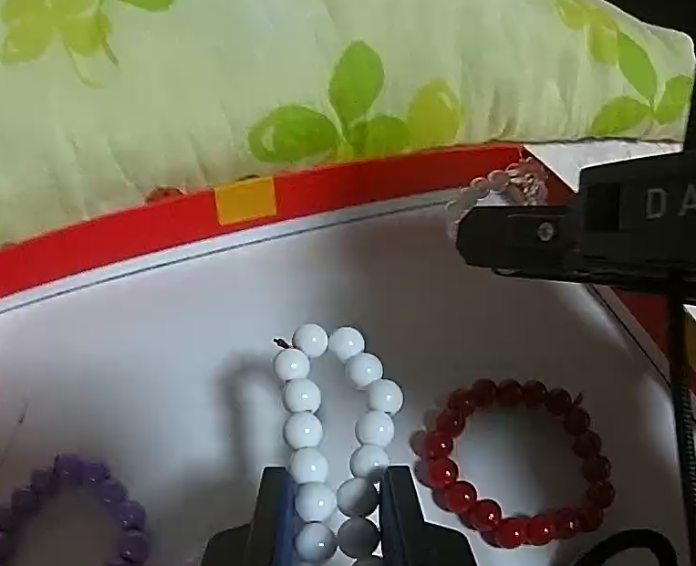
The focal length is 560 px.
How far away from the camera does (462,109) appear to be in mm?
293

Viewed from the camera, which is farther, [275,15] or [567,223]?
[275,15]

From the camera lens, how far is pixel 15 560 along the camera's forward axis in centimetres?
13.1

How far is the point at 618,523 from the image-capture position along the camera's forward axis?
15.5cm

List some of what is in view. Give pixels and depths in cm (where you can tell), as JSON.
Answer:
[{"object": "white bead bracelet", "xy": [302, 399]}, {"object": "purple bracelet", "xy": [65, 539]}, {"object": "green leaf-print pillow", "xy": [146, 60], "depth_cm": 23.3}]

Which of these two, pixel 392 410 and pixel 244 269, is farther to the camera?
pixel 244 269

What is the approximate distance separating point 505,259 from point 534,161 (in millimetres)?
118

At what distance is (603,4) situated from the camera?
0.35 meters

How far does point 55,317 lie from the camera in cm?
20.0

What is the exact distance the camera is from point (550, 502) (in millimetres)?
158

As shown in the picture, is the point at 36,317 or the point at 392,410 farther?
the point at 36,317

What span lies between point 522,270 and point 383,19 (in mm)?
170

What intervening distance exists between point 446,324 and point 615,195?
0.381 feet

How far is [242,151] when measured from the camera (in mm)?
253

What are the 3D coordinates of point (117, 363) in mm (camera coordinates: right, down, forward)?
(-83, 28, 187)

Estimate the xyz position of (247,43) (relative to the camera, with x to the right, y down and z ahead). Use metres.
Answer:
(-0.046, -0.115, 0.246)

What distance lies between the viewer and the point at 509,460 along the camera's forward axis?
6.63 inches

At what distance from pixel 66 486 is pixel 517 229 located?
158 millimetres
